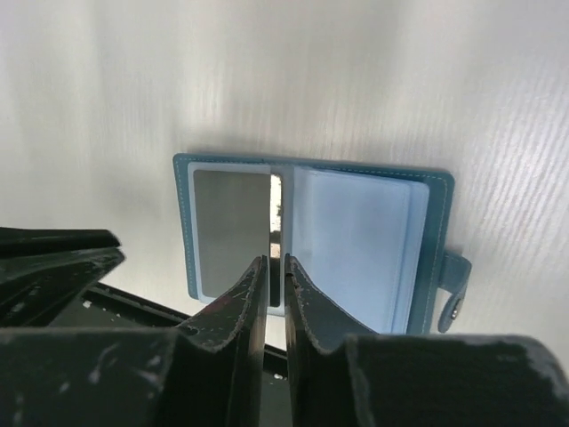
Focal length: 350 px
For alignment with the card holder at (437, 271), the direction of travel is right.
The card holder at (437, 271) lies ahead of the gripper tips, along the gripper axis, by 1.5 cm.
